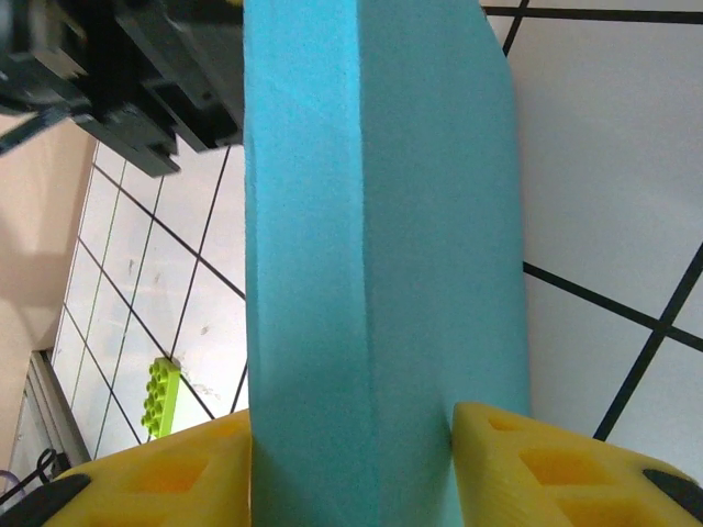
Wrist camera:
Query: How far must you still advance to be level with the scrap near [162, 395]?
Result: 21.0 centimetres
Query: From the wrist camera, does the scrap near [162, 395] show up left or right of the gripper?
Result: Left
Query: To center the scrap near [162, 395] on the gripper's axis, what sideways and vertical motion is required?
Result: 16.3 centimetres to the left, 18.7 centimetres down
